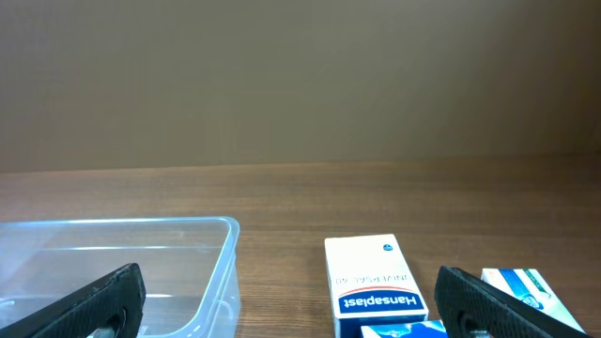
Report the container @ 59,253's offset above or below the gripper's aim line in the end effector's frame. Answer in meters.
down: 0.144
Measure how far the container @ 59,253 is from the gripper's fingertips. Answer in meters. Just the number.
0.341
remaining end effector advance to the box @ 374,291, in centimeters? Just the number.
13.6
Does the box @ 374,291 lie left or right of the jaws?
right
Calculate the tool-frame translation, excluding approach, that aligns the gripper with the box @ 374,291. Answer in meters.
right: 0.070, down: 0.148
